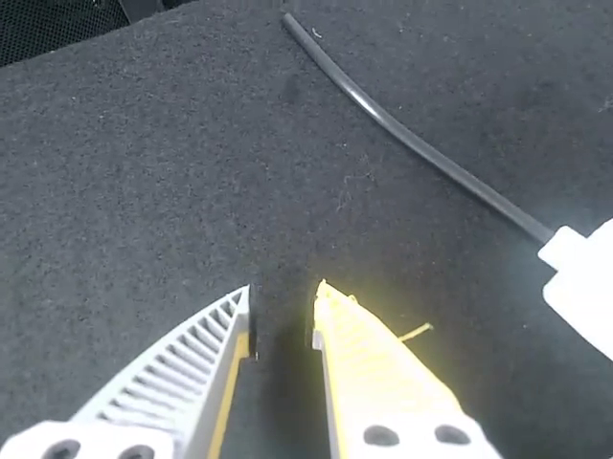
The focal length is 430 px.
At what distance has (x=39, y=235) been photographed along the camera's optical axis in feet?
0.533

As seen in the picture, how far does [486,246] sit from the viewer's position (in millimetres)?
143

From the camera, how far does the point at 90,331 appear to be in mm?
148

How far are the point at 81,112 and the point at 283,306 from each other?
0.117 meters

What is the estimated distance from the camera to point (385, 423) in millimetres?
76

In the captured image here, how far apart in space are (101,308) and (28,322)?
0.086ft

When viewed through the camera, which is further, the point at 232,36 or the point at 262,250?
the point at 232,36

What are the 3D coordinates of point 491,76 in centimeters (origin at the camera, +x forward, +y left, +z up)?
(16.4, -7.3, 5.5)

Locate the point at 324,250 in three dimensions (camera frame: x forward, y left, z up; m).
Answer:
(0.150, -0.010, -0.009)

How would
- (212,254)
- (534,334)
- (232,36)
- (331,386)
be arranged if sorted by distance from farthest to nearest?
(232,36) → (212,254) → (534,334) → (331,386)

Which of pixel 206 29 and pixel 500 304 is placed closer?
pixel 500 304

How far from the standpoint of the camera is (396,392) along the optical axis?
8.4 centimetres

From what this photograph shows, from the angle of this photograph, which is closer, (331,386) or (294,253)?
(331,386)

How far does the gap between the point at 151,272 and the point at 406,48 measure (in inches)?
5.08

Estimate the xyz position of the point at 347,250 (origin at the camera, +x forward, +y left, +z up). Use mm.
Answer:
(149, -18, -9)

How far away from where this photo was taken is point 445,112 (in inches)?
6.35

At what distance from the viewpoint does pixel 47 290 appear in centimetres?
15.5

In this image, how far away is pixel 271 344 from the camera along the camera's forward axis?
5.56 inches

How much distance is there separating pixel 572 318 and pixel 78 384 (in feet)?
0.496

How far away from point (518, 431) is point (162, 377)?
4.01 inches

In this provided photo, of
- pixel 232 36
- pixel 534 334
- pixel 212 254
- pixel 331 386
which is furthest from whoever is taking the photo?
pixel 232 36

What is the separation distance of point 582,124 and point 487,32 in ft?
0.167

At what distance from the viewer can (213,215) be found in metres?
0.158
